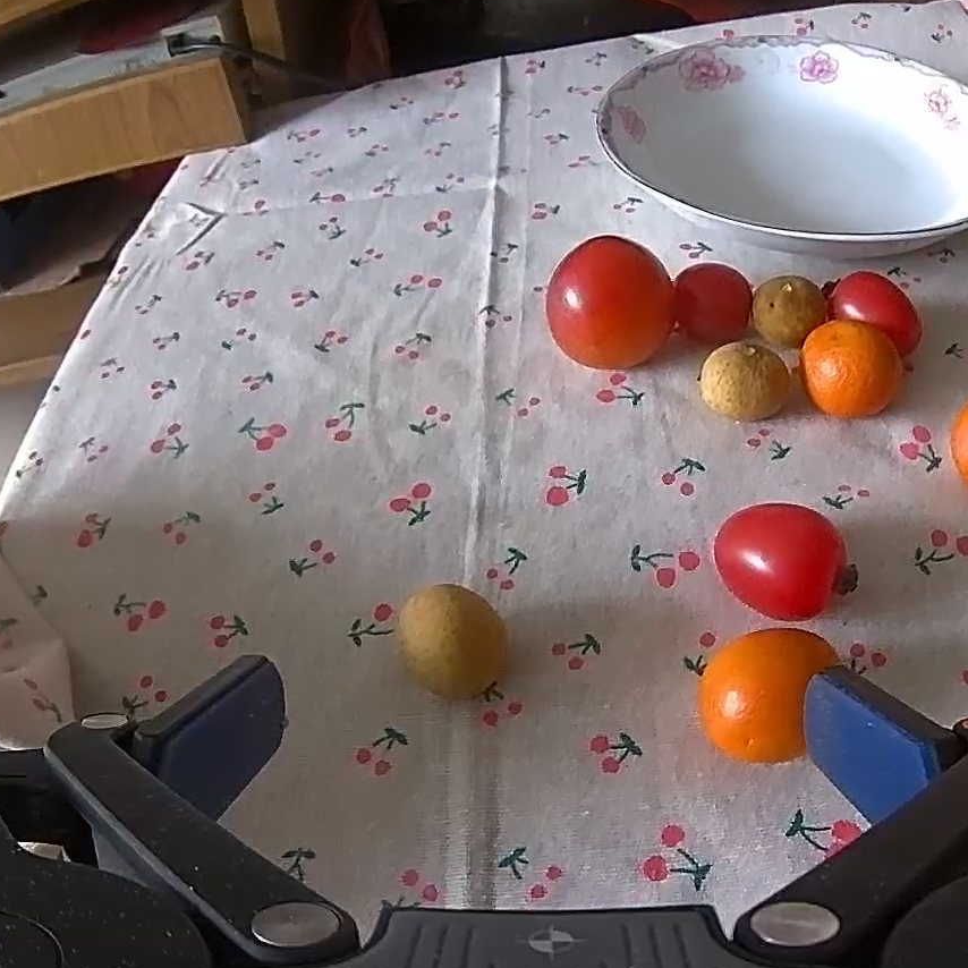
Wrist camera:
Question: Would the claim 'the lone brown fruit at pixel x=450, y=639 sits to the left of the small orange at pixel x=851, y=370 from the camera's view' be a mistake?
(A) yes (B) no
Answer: B

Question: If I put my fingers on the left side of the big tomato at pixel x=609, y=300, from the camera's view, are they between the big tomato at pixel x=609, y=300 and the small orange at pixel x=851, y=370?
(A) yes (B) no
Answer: B

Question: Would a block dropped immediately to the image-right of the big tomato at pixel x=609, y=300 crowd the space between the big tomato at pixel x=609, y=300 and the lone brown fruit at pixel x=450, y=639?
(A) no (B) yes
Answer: A

